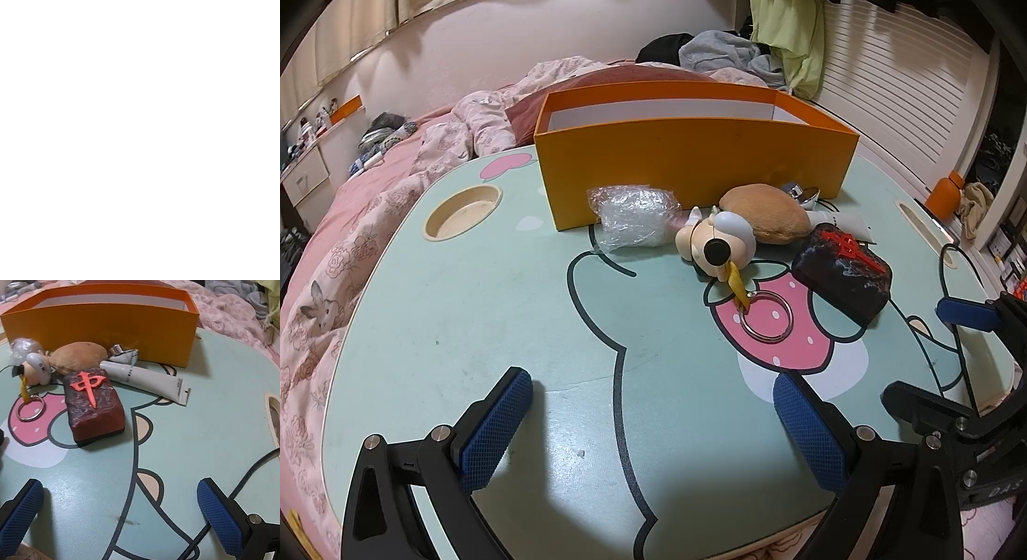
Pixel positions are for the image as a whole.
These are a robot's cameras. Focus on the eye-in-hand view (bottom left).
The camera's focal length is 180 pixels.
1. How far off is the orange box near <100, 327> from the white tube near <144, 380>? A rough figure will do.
roughly 3 inches
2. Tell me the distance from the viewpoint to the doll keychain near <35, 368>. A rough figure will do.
roughly 6 inches
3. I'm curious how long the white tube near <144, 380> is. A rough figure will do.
roughly 3 inches
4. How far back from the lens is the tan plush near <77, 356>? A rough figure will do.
roughly 6 inches
